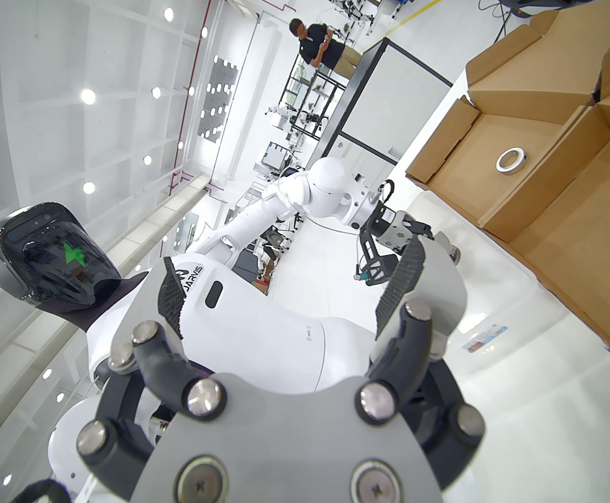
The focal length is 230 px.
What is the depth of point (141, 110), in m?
4.965
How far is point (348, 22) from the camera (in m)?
4.936
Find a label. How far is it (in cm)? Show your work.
Position in the image: (488, 336)
Endpoints: (466, 350), (498, 327)
Span in the image = √((498 - 466)² + (350 - 327)²) = 39 px
Physical span ≈ 6.1 cm
Distance from the camera = focal length × physical span / span in the image = 230 × 6.1 / 39 = 36.0 cm
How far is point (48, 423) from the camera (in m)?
4.185
